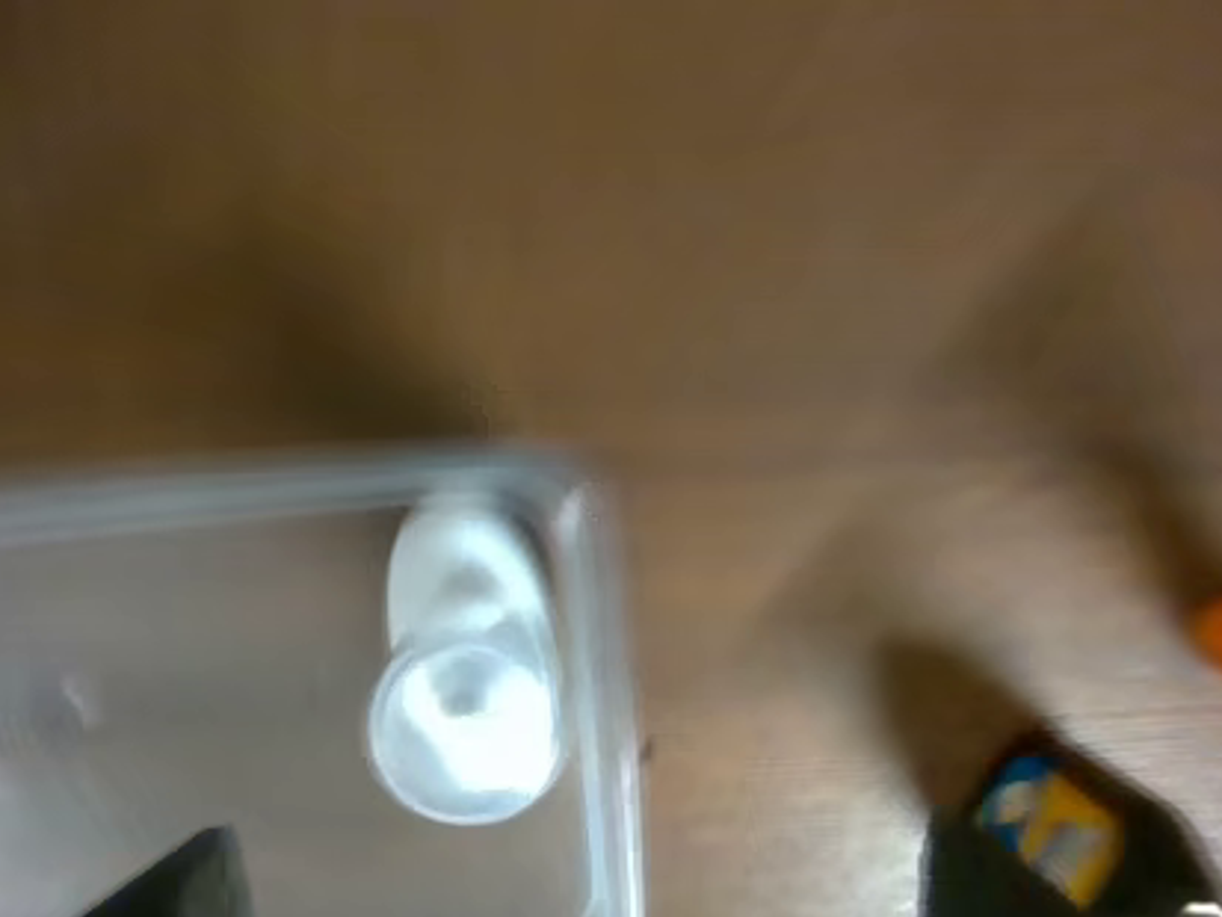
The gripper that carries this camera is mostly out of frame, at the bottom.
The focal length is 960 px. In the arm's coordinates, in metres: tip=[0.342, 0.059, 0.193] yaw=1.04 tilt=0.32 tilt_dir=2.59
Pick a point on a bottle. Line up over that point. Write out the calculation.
Bottle: pixel (468, 667)
Where the gripper would land: (547, 687)
Gap right in the image ~ -0.012 m
Gap up in the image ~ 0.005 m
Image right, in the arm's axes = (cos(yaw), sin(yaw)) = (cos(1.04), sin(1.04)) = (0.506, 0.862)
Image up, in the arm's axes = (-sin(yaw), cos(yaw)) = (-0.862, 0.506)
Move = gap right * image right + gap up * image up = -0.012 * (0.506, 0.862) + 0.005 * (-0.862, 0.506) = (-0.010, -0.008) m
Target = tip + move = (0.342, 0.059) + (-0.010, -0.008) = (0.332, 0.051) m
Distance to move = sqrt((-0.010)**2 + (-0.008)**2) = 0.013 m
Already lined up (within 0.02 m)? 0.013 < 0.02, so yes
